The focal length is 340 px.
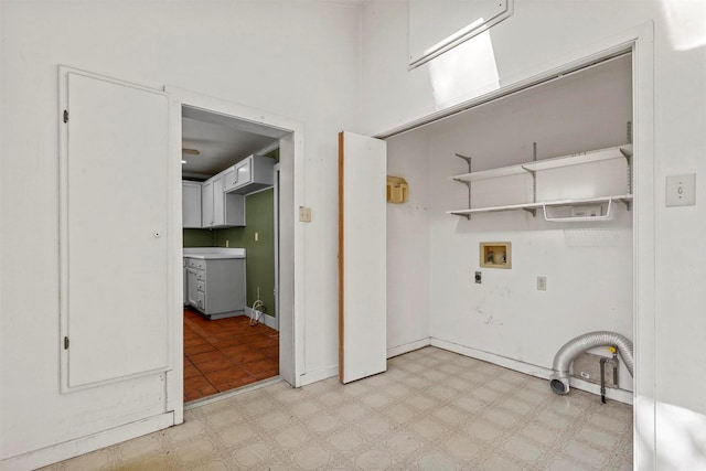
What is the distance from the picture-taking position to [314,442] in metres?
1.90

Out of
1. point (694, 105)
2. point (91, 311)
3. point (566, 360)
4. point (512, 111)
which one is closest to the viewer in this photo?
point (694, 105)

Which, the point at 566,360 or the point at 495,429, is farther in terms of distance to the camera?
the point at 566,360

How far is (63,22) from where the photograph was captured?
68.2 inches

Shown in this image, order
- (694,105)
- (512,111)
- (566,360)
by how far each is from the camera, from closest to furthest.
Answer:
(694,105), (566,360), (512,111)

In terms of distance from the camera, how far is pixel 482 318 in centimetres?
320

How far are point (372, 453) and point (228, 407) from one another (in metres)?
1.06

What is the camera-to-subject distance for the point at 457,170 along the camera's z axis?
3457 mm

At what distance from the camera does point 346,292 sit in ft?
8.80

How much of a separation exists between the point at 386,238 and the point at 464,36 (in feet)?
5.52

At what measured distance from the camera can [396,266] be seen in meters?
3.39

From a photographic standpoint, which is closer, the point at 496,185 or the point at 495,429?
the point at 495,429

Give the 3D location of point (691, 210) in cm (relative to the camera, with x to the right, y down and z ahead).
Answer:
(132, -10, 133)

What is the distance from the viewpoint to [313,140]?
2.72m

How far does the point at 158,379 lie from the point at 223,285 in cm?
316

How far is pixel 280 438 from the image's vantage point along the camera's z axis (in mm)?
1937

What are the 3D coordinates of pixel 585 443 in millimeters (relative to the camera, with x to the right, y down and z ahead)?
(1273, 1143, 1872)

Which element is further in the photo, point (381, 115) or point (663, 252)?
point (381, 115)

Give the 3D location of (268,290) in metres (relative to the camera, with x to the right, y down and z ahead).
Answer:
(-1.15, 0.75, 4.67)

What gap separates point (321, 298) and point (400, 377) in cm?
92

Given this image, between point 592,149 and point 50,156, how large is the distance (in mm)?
3406

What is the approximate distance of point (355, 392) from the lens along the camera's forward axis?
253cm

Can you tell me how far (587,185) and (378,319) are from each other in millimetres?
1909
